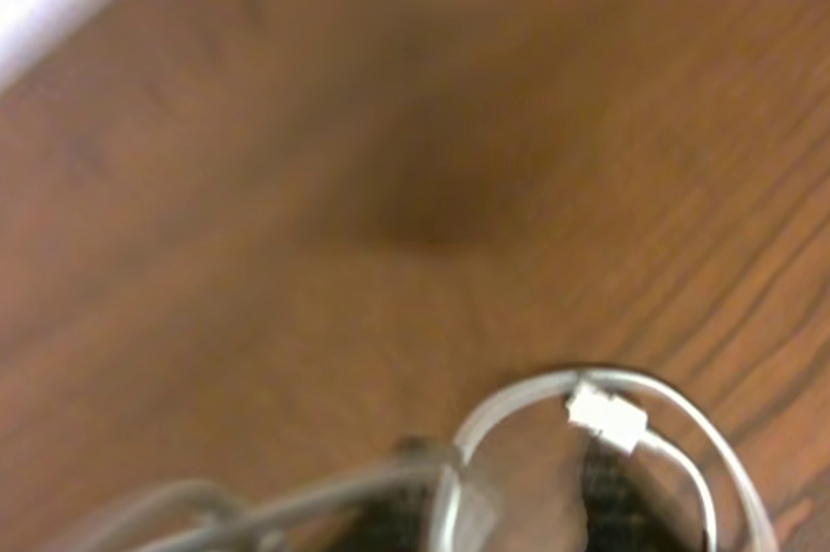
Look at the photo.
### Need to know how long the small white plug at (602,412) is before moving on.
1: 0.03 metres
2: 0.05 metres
1

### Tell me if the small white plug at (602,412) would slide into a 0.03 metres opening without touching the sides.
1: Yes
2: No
1

